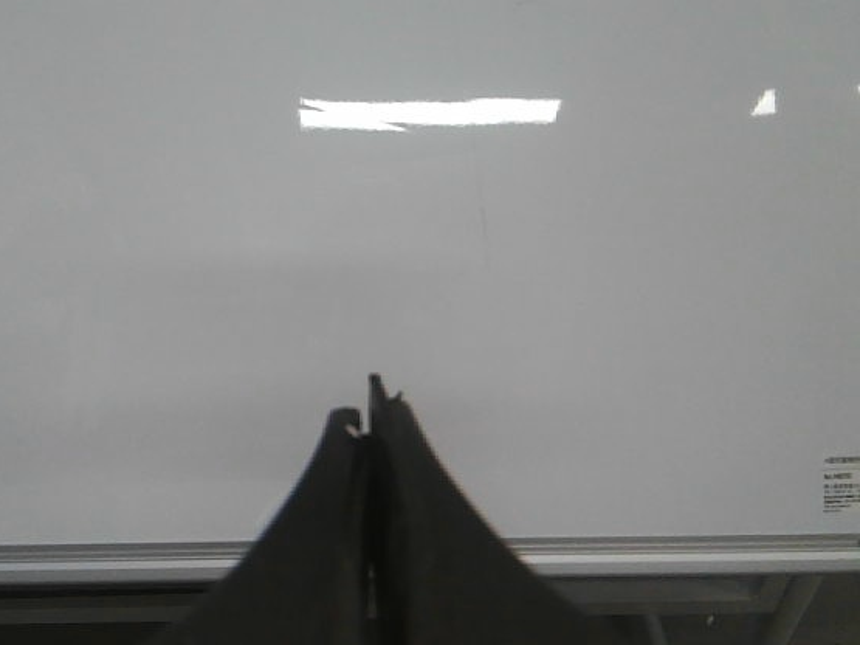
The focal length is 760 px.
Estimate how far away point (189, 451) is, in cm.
35.6
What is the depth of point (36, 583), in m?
0.372
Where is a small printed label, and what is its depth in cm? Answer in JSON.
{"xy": [842, 486], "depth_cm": 36.0}
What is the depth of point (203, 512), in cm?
36.2
